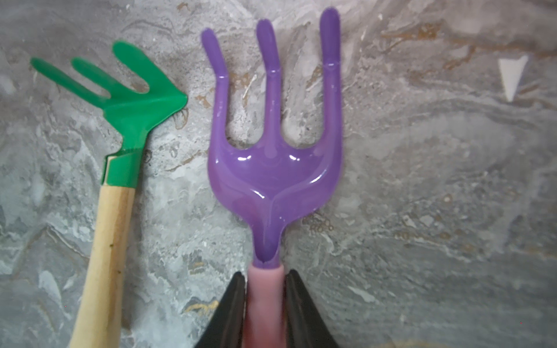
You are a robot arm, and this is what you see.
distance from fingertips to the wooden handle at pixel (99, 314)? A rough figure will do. approx. 9 cm
